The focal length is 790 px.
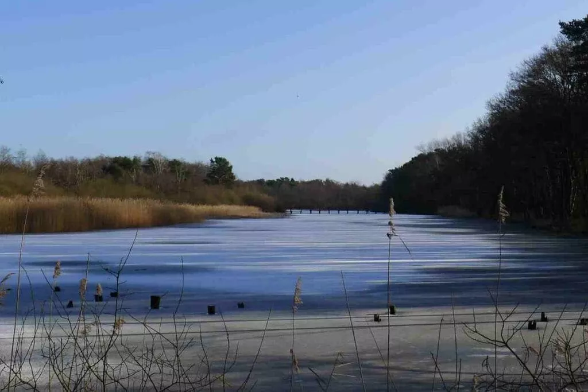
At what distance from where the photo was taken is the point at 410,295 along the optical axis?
9.79 metres

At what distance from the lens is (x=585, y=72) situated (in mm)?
31875

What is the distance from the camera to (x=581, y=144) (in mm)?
33875

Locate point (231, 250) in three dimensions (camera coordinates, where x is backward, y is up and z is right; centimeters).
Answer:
(-1961, -136, -156)

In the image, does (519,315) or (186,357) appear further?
(519,315)

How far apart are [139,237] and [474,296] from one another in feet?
59.2

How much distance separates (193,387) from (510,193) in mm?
53541

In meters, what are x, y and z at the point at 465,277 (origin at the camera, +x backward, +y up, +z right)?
(-12.36, -1.28, 2.70)

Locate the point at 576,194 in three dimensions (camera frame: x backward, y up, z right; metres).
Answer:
(-39.97, 0.09, 14.39)

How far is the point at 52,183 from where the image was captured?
1874 inches

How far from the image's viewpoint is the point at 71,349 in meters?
5.89

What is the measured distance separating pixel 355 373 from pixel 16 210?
26.0 meters

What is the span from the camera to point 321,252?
1894 centimetres

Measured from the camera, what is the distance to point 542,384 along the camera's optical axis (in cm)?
414

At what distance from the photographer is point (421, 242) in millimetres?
24719

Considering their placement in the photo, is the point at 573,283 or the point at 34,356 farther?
the point at 573,283

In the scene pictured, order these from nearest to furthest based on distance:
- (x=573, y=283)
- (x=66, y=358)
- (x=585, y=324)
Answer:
1. (x=66, y=358)
2. (x=585, y=324)
3. (x=573, y=283)

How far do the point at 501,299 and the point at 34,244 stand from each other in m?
15.5

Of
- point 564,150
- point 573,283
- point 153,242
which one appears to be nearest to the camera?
point 573,283

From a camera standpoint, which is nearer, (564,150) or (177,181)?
(564,150)

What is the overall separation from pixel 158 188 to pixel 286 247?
170 ft

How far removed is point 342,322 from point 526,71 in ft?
118

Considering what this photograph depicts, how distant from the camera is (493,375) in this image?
166 inches
